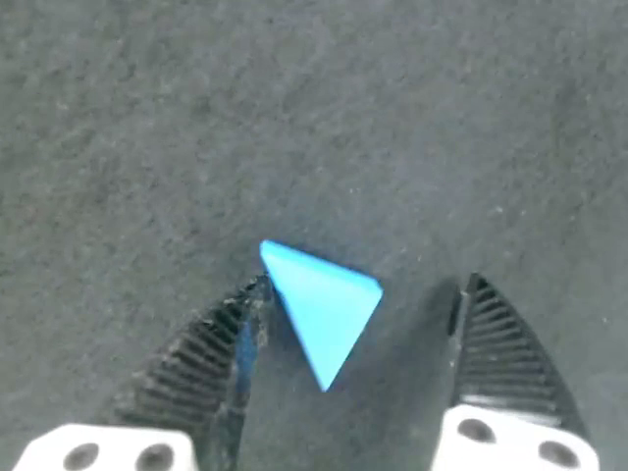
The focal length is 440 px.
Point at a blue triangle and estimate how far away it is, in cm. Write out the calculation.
Pixel: (330, 299)
Edges: (290, 317), (374, 279)
Span in the image = √((374 − 290)² + (317 − 279)²) = 92 px
Physical span ≈ 2.6 cm
Depth = focal length × physical span / span in the image = 440 × 2.6 / 92 = 12.4 cm
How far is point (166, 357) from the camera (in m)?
0.095
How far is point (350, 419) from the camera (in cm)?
15.8
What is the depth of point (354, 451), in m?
0.164
